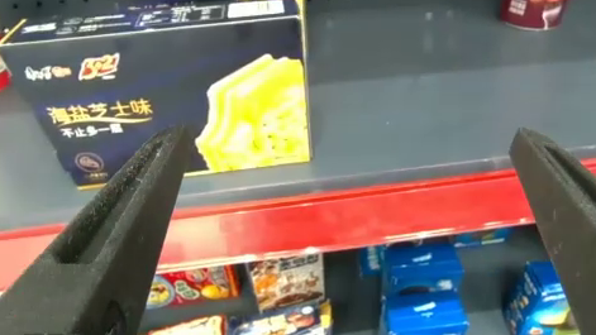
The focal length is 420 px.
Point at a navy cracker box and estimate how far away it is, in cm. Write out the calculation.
Position in the image: (166, 90)
Endpoints: (31, 105), (305, 80)
Size in pixels = √((305 − 31)² + (105 − 80)²) = 275 px
Real size ≈ 15.6 cm
Distance = focal length × real size ÷ size in pixels = 420 × 15.6 ÷ 275 = 23.8 cm
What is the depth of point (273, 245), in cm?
28.1
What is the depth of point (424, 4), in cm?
48.6
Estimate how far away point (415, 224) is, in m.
0.286
